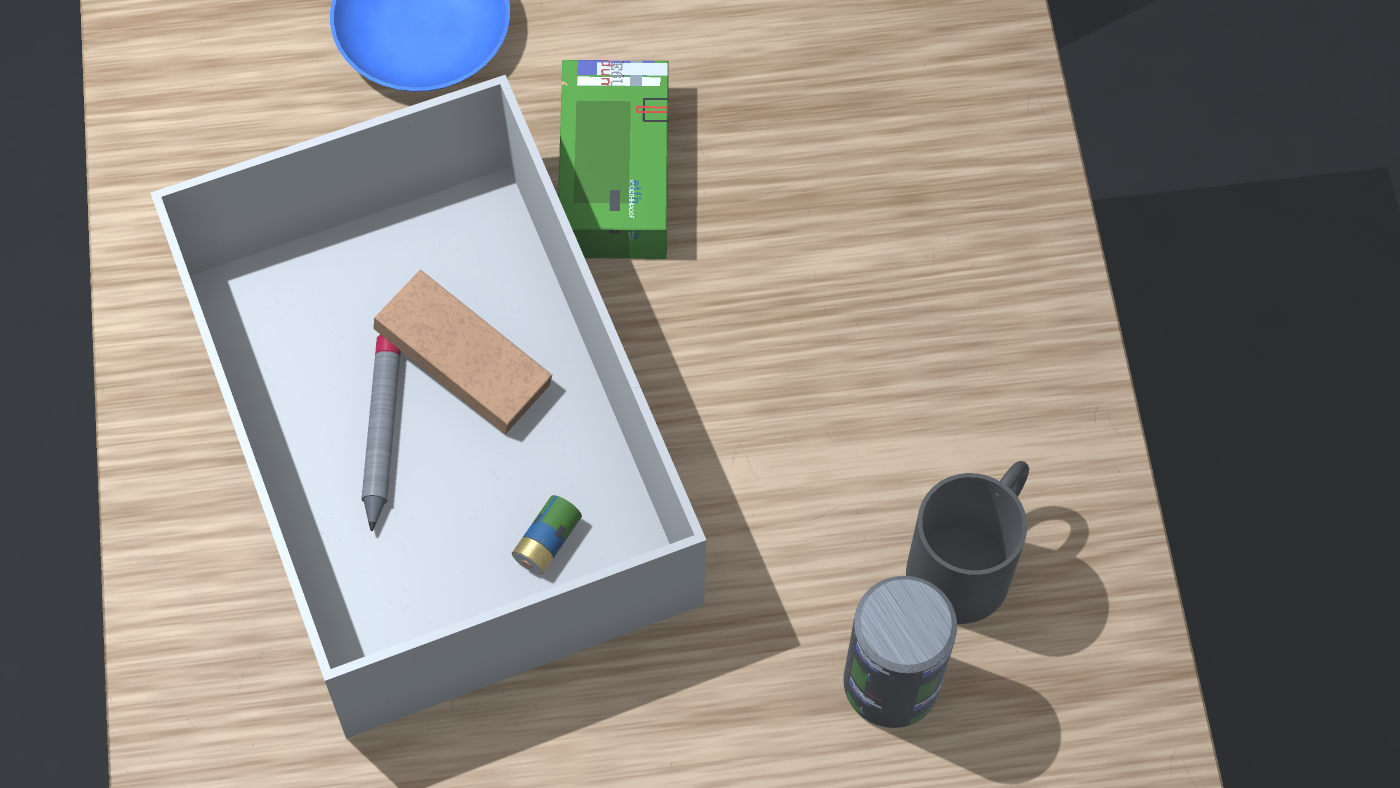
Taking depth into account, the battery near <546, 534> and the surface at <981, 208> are 0.4 metres apart.
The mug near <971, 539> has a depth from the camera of 1.8 metres.
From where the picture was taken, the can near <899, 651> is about 1.7 metres away.
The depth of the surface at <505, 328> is 1.9 metres.
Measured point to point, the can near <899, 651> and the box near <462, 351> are 0.4 metres apart.
